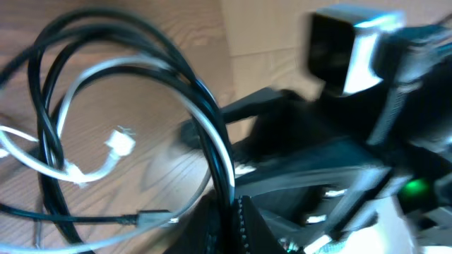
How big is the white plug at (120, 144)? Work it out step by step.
True span ≈ 3.3 cm
Edge pixels: (115, 152), (127, 134)
Span in the image = √((127 − 115)² + (152 − 134)²) = 22 px
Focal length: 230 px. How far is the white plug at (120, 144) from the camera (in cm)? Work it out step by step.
Distance from the camera = focal length × true span / span in the image = 230 × 3.3 / 22 = 34.5 cm
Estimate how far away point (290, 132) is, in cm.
16.1
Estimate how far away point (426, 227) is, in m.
0.18
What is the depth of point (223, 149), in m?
0.09
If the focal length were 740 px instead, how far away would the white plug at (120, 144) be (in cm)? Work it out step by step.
Distance from the camera = focal length × true span / span in the image = 740 × 3.3 / 22 = 111.0 cm
